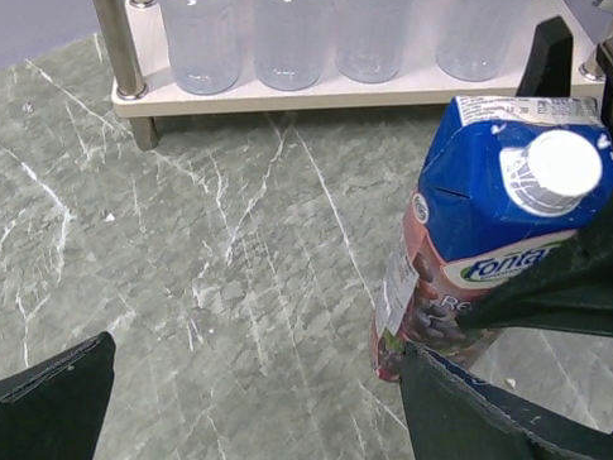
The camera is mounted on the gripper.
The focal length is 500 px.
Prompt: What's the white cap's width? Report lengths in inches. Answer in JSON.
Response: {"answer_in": 1.4}

